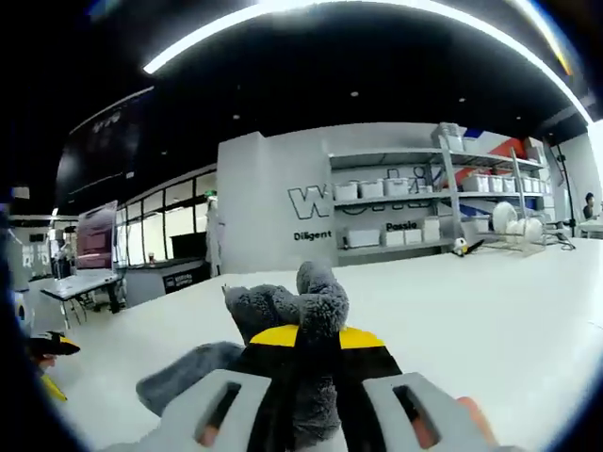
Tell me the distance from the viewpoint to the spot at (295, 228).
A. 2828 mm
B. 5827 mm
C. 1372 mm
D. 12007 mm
A
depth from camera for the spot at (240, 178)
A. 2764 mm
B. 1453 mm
A
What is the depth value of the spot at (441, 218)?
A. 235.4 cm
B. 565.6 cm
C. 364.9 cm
A
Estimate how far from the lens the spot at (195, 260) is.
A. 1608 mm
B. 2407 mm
B
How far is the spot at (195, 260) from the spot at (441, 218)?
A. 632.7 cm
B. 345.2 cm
B
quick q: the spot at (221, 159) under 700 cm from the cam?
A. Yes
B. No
A
